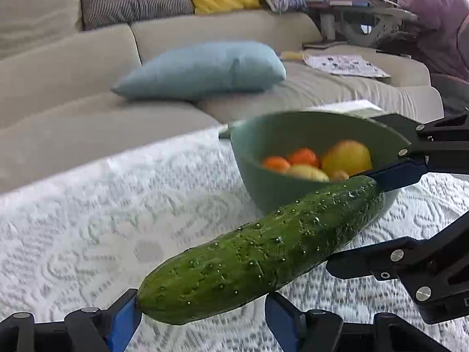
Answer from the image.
**Wedging a spacer between the cucumber and the lilac hoodie, should it be placed just right or left of the cucumber in the image?
(1) right (2) left**
1

**If the wrist turned the camera away from the lilac hoodie, would it be turning right or left?
(1) right (2) left**
2

**If the items were listed from top to bottom as they appear in the image, would the lilac hoodie come before the cucumber?
(1) yes (2) no**
1

